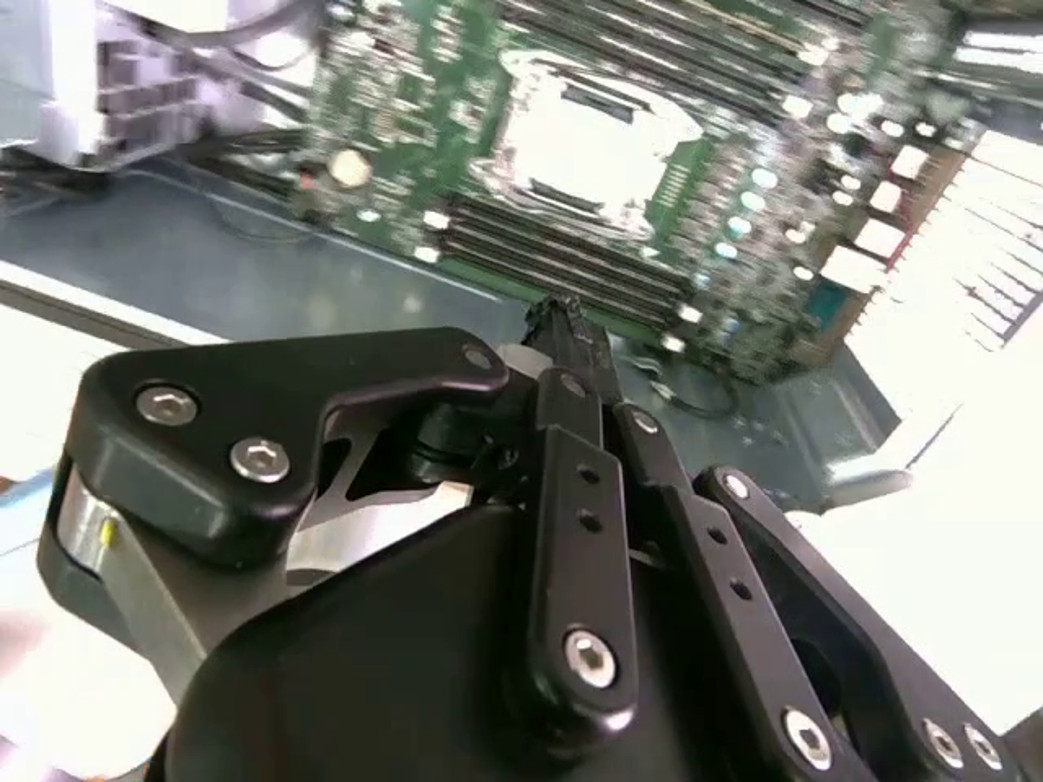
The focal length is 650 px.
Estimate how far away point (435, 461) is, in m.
0.112
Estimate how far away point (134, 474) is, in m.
0.070
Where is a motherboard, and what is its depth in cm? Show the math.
Location: (675, 163)
Edges: (299, 191), (880, 191)
Apparent span = 880 - 299 = 581 px
Physical span ~ 31.5 cm
Distance from the camera = focal length * physical span / apparent span = 650 * 31.5 / 581 = 35.2 cm
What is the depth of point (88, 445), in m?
0.071
